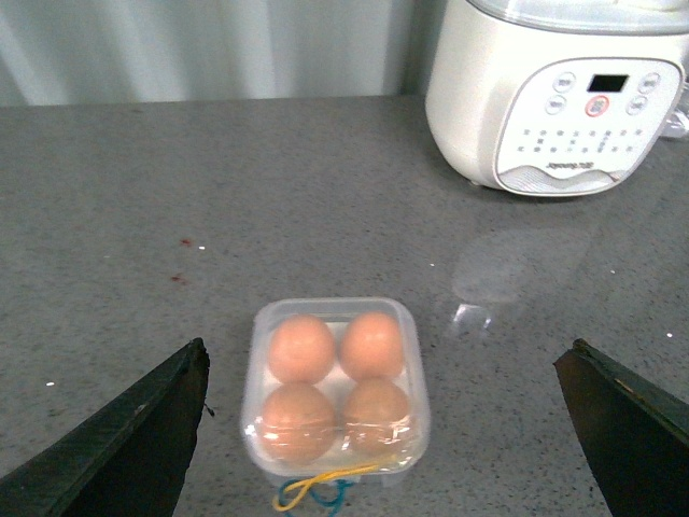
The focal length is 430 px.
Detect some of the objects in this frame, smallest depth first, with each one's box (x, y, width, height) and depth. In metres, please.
1. brown egg: [258, 383, 78, 81], 0.211 m
2. yellow rubber band: [272, 463, 112, 49], 0.211 m
3. brown egg: [342, 378, 69, 78], 0.219 m
4. clear plastic container: [241, 297, 190, 189], 0.221 m
5. brown egg: [268, 315, 68, 68], 0.243 m
6. brown egg: [340, 311, 64, 69], 0.245 m
7. white rice cooker: [426, 0, 263, 196], 0.347 m

